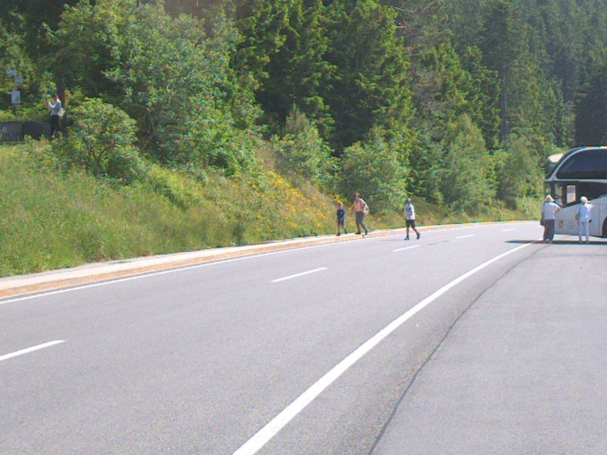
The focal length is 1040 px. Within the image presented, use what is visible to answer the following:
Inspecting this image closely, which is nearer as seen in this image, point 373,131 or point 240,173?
point 240,173

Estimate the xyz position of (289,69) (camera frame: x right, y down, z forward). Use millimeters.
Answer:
(-806, -9136, 63035)

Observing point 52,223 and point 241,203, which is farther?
point 241,203

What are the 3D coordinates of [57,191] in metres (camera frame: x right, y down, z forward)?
(-6.75, -0.96, 29.01)

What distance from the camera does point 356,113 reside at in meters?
64.9

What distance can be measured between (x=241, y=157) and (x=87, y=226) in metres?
17.3

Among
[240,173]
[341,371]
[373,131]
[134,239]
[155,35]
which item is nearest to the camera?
[341,371]

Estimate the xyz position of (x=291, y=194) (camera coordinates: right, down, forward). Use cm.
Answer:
(-53, -145, 4807)

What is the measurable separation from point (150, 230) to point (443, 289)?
14.4m

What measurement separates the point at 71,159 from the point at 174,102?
5.81 m

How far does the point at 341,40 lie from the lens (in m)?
68.5

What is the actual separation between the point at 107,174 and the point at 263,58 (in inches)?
1015

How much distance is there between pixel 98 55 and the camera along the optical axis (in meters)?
38.8

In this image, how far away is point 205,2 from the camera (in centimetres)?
4602

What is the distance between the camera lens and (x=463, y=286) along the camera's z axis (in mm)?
17444

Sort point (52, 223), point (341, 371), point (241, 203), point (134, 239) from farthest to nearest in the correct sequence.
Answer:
point (241, 203)
point (134, 239)
point (52, 223)
point (341, 371)

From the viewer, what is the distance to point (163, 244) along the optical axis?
30407 mm

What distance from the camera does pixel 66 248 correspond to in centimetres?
2537

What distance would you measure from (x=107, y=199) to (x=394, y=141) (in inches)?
1429

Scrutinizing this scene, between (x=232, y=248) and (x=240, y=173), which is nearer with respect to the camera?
(x=232, y=248)

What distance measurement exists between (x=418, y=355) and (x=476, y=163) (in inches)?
2749

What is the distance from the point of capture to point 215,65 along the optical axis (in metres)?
37.7

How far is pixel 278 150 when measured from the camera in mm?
51590
